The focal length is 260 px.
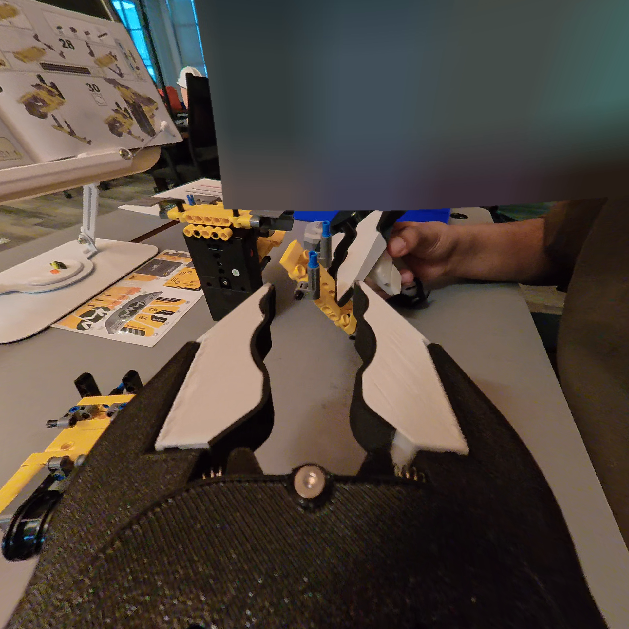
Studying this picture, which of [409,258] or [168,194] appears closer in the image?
[409,258]

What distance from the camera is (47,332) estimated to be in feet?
0.920

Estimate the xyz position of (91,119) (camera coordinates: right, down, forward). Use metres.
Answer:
(-0.241, -0.211, 0.285)

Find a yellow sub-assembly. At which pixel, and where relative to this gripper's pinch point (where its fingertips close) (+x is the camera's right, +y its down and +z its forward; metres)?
[68,435], offset (-0.167, 0.097, 0.027)

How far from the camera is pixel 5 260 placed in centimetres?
39.5

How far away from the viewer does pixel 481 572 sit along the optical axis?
0.041 meters

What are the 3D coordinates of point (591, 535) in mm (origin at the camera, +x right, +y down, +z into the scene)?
(160, 128, 153)

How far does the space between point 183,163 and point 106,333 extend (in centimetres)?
216.5

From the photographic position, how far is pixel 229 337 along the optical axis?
9.6 centimetres

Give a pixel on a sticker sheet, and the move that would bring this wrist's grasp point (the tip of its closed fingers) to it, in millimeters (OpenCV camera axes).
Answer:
(136, 299), offset (-219, -4, 172)

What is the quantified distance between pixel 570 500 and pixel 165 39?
7.561m

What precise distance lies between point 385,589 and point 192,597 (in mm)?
29

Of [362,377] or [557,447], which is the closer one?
[362,377]

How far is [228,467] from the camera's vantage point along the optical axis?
0.197 ft

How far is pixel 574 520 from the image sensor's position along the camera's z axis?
0.158 metres

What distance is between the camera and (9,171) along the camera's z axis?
0.227 meters

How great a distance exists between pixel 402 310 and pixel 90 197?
1.378 feet

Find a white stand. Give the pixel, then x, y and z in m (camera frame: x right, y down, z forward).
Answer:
[90,213], at (-0.309, -0.140, 0.364)

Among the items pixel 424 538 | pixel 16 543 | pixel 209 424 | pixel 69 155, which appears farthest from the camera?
pixel 69 155

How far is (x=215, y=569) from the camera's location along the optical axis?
0.136ft
